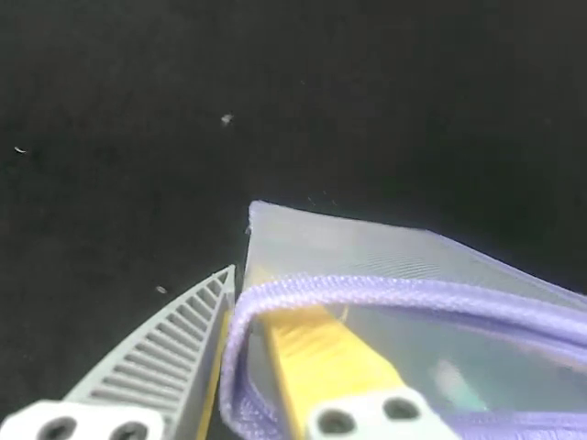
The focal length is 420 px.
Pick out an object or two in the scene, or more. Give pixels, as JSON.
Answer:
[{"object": "pouch", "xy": [384, 275]}]

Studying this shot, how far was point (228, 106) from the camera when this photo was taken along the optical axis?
30.1 cm

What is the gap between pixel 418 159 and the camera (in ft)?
1.067

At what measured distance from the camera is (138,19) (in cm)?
30.0

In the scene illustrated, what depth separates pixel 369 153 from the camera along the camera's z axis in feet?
1.048

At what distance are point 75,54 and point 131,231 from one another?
132 mm

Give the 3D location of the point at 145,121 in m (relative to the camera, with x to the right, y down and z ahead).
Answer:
(-0.096, -0.065, 0.292)

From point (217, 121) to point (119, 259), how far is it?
4.61 inches

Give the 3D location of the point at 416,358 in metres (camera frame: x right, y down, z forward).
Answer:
(0.051, 0.055, 0.159)

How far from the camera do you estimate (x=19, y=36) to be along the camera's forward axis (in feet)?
0.947

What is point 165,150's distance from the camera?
0.291 metres

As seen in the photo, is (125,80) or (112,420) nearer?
(112,420)

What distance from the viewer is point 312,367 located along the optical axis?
8.9 cm

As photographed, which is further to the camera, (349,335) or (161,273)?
(161,273)

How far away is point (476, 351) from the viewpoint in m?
0.155

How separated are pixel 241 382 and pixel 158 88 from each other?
0.794ft

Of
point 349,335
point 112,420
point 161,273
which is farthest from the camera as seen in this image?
point 161,273

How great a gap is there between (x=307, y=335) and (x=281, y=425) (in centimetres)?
2.0
